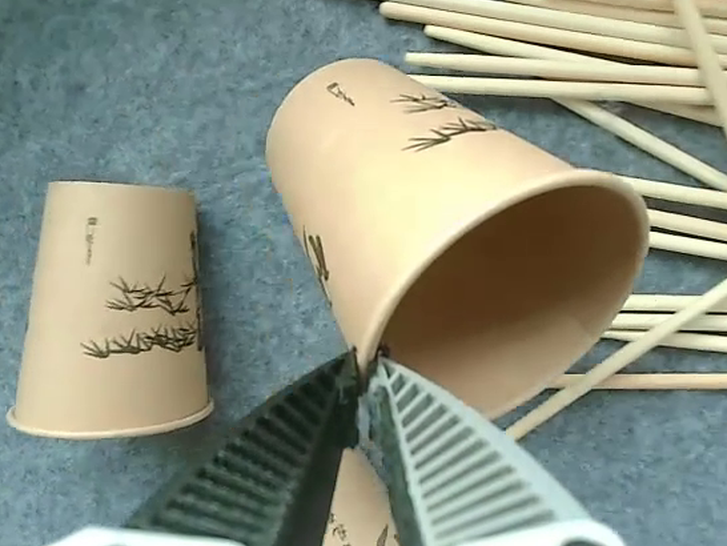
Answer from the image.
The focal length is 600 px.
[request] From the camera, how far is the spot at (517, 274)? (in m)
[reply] It's about 0.182 meters away.
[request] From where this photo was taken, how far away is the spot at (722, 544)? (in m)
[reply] The depth is 0.218 meters.
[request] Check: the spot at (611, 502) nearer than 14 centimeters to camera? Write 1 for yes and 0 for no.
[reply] 0
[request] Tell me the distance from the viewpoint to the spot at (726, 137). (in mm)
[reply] Looks like 203 millimeters.
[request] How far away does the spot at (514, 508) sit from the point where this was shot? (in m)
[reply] Depth: 0.085 meters.
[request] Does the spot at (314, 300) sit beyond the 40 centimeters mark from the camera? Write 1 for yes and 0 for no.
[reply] 0
